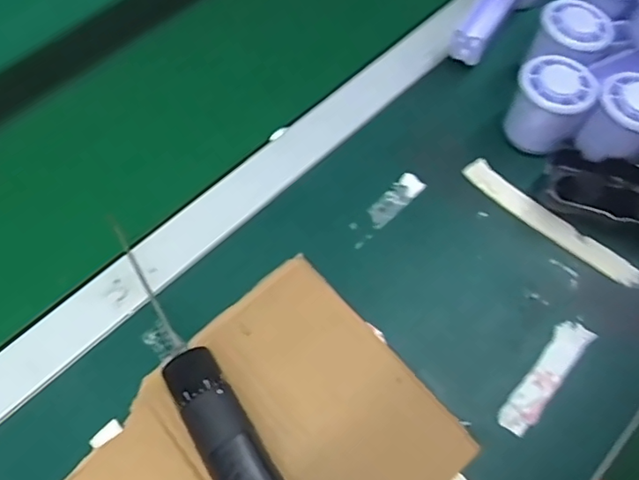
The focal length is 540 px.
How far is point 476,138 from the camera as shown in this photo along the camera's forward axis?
1.480 feet

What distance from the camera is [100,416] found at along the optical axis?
14.72 inches

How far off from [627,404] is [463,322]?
12.6cm

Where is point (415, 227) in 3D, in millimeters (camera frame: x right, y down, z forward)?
(75, -10, 420)

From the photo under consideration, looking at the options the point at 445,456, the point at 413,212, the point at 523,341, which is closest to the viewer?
the point at 445,456

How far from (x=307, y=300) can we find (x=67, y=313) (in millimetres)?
219

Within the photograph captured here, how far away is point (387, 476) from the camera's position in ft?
1.114

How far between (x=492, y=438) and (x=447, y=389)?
4.1 cm

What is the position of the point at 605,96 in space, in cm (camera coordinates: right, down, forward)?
(21.2, -10.6, 39.3)

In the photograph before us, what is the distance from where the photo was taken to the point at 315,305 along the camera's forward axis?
382 millimetres

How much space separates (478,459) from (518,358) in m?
0.073

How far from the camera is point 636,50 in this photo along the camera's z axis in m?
0.449

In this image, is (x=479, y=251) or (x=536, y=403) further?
(x=479, y=251)

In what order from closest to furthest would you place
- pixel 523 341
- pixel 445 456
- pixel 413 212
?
pixel 445 456 → pixel 523 341 → pixel 413 212

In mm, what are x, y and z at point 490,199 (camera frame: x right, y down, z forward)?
(136, -32, 427)

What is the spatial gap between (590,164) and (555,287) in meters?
0.106

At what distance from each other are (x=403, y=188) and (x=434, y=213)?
0.033m

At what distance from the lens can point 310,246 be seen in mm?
411

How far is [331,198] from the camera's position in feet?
1.399

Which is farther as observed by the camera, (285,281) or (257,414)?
(285,281)

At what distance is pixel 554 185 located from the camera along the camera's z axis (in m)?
0.416

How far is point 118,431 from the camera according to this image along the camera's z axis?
0.357m

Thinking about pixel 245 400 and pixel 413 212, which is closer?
pixel 245 400
